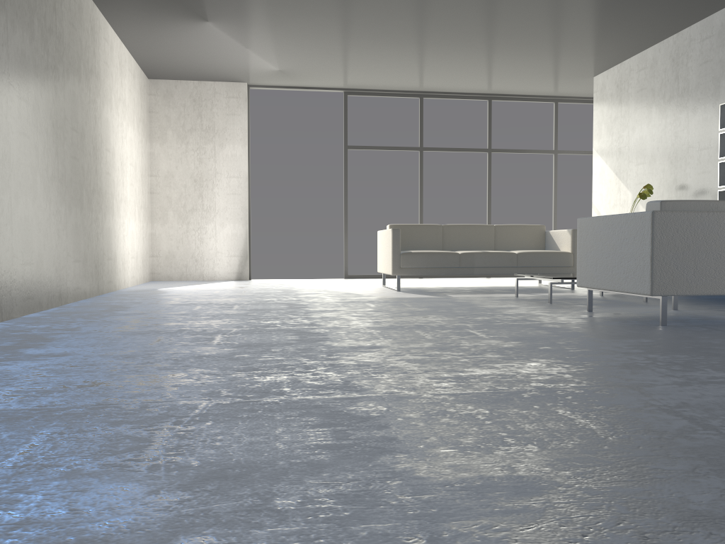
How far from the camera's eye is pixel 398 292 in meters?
5.71

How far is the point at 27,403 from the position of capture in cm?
163

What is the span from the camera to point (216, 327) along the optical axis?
10.5 ft

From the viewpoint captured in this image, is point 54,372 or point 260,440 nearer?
point 260,440

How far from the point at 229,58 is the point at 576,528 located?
22.4ft

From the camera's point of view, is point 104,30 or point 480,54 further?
point 480,54

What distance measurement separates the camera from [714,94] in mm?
5630

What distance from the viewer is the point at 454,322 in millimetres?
3404

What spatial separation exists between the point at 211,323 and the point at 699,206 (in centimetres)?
267

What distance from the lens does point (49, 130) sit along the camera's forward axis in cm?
425

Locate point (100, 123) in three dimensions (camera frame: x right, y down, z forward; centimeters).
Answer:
(-231, -130, 552)

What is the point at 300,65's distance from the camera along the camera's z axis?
283 inches

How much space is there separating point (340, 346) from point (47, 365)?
1076 mm

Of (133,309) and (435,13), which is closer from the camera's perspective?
(133,309)

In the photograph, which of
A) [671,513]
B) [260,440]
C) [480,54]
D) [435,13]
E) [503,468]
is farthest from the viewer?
[480,54]

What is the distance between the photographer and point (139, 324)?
10.9ft

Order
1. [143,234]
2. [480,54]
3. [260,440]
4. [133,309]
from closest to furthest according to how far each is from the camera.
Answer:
1. [260,440]
2. [133,309]
3. [480,54]
4. [143,234]

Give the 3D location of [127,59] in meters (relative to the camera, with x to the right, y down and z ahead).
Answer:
(-2.48, -2.24, 6.62)

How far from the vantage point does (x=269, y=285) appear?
22.4 ft

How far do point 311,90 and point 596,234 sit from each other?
17.6 feet

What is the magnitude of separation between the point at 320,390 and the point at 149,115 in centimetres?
689

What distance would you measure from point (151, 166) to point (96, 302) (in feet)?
11.5

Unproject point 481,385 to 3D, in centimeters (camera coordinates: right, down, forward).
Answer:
(35, 33, 184)
